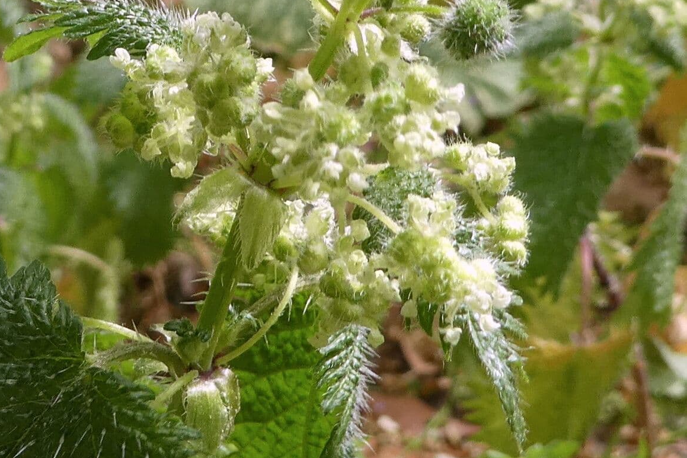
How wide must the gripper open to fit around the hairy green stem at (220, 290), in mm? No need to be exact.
About 3 mm across.
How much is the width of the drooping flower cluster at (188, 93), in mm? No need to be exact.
Something like 19 mm.
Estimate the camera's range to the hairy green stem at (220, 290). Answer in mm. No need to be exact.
About 141 mm from the camera.
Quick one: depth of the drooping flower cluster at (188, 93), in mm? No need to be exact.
I'd say 133 mm.
